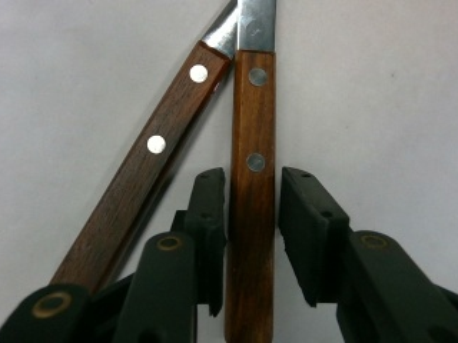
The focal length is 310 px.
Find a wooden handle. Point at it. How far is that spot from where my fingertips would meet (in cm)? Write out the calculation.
Where the fingertips would meet: pixel (253, 192), depth: about 11.4 cm
Wooden handle: pixel (106, 236), depth: about 10.0 cm
Ahead = object depth - fingertip depth = 10.0 - 11.4 = -1.4 cm
Right of the fingertips: about -4.9 cm
Down from the fingertips: about 1.3 cm
Distance = sqrt(ahead^2 + right^2 + down^2) = sqrt((-1.4)^2 + (-4.9)^2 + 1.3^2) = 5.3 cm
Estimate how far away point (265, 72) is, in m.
0.09
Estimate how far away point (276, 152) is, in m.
0.11
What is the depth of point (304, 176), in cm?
9.1
